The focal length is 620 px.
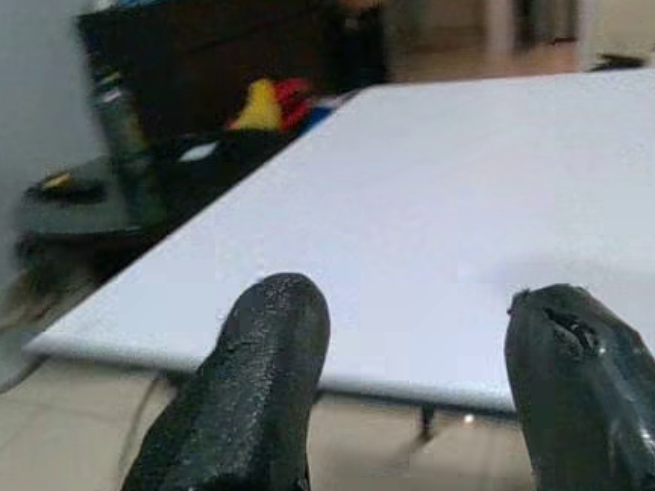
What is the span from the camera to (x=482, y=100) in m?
0.782

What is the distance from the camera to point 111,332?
1.354 feet

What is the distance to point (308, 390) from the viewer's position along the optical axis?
0.271 ft

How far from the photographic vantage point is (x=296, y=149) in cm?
72.2

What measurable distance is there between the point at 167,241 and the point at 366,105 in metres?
0.403

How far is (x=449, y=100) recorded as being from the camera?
801 millimetres

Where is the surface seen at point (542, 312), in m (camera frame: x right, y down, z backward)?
(0.030, 0.009, -0.083)

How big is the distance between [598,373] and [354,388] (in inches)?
9.83

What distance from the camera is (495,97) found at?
0.785 m

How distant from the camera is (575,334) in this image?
0.075 meters

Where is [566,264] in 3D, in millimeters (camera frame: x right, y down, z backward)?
(148, 12, -372)

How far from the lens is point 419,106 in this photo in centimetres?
79.6

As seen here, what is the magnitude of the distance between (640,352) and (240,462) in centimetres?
4.7

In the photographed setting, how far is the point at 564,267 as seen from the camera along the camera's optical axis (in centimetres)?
36.8

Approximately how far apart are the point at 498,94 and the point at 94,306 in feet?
1.883

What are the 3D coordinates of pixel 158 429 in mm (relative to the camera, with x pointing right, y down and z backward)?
(-18, 20, -68)
